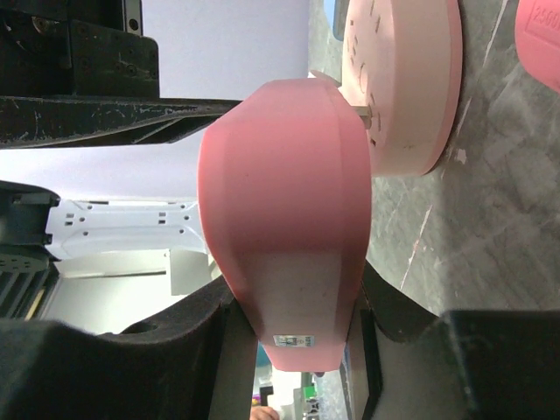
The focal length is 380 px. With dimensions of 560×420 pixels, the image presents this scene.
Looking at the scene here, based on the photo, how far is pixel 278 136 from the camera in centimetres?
7.3

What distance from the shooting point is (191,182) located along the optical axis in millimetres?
860

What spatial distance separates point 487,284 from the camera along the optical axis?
135mm

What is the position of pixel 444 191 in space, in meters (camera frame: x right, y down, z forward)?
(0.075, -0.009, 0.166)

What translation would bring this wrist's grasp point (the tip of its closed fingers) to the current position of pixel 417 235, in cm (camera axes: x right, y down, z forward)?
(6.5, -0.4, 5.2)

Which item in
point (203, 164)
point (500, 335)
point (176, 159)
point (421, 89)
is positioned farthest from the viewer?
point (176, 159)

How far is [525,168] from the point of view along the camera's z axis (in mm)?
110

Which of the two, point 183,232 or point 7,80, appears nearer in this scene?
point 7,80

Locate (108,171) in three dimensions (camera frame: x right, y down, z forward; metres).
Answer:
(-0.353, -0.079, 0.830)

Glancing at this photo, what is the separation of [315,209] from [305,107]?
0.88 inches

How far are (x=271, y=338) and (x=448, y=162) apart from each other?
0.346ft

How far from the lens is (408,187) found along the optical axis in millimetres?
211

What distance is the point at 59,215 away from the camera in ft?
1.591

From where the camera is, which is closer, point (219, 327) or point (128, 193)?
point (219, 327)

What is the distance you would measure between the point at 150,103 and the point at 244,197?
0.436 ft

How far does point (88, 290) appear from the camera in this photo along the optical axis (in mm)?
3654

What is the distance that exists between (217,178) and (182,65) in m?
0.666

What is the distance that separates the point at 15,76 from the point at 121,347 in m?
0.198

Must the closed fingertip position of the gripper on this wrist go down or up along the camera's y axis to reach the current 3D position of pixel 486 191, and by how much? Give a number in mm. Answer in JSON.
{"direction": "up", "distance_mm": 25}

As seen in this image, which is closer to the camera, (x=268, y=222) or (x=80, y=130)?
(x=268, y=222)

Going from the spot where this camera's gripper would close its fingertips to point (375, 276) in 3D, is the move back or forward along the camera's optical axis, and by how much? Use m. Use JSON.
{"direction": "back", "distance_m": 0.041}

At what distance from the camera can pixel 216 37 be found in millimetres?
641

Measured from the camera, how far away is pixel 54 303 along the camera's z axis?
11.767ft

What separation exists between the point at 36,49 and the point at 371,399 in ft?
0.711

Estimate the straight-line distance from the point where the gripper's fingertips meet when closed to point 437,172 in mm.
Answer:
76

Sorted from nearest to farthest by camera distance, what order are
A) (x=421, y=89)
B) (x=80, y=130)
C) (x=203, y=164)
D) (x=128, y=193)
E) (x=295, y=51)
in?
(x=203, y=164) → (x=421, y=89) → (x=80, y=130) → (x=295, y=51) → (x=128, y=193)

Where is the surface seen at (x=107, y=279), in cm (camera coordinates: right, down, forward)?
(-159.7, 64.8, 372.3)
